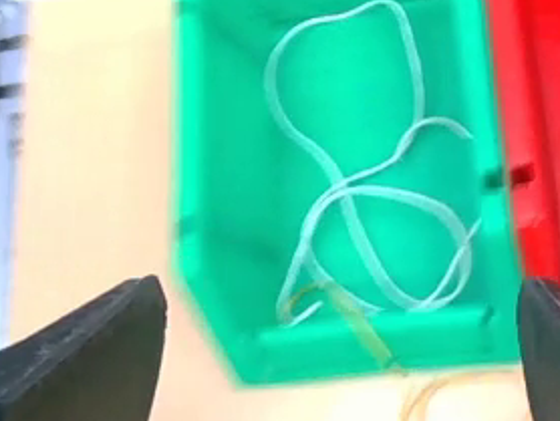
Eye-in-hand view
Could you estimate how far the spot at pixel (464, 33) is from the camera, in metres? about 0.267 m
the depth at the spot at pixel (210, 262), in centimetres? about 29.1 cm
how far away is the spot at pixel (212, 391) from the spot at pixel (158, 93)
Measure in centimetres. about 15.3 cm
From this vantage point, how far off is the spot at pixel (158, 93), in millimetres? about 411 mm
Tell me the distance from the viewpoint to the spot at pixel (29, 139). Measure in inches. about 17.3 in
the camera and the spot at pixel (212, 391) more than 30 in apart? no
